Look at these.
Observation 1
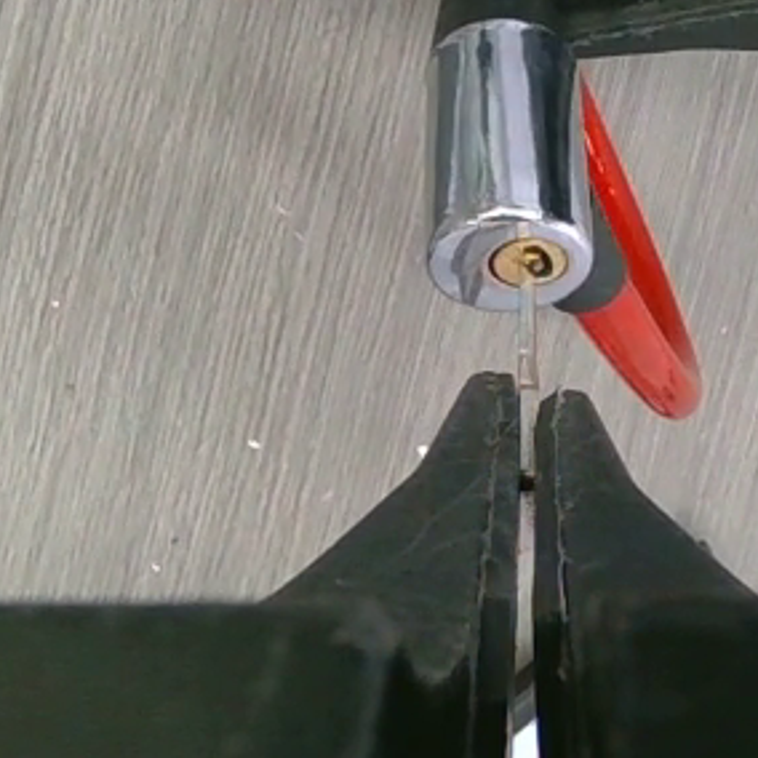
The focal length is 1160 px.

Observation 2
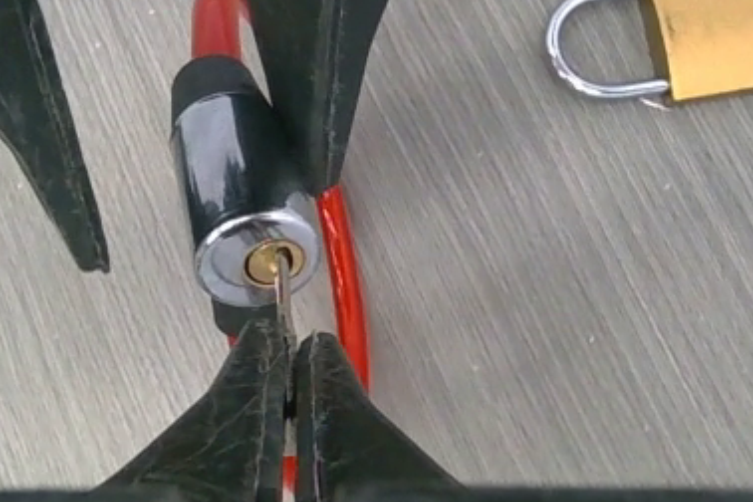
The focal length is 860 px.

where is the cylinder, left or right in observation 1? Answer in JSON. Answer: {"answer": "right"}
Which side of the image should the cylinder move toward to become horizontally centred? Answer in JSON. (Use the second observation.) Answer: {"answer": "right"}
